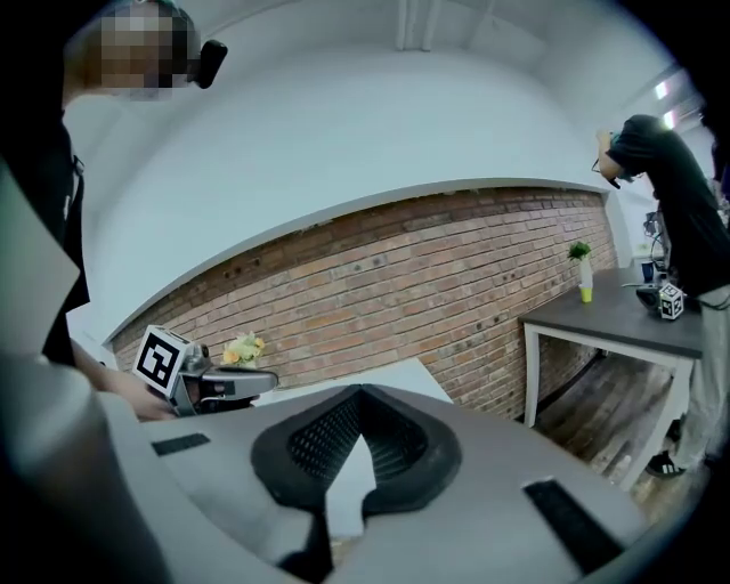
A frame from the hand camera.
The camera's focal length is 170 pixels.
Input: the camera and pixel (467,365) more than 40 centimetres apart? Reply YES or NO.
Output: YES.
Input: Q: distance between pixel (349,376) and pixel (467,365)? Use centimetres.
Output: Best guess: 54.6 centimetres.
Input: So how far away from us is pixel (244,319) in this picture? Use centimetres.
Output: Estimated at 72.4 centimetres.
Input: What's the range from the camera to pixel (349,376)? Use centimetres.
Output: About 71.5 centimetres from the camera.
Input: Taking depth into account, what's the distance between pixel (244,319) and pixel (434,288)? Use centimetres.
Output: I get 88.4 centimetres.
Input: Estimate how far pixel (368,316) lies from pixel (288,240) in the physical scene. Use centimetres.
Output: Approximately 49.4 centimetres.
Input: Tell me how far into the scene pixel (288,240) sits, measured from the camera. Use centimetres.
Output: Roughly 71.7 centimetres.
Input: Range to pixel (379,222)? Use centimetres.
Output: Its depth is about 71.1 centimetres.
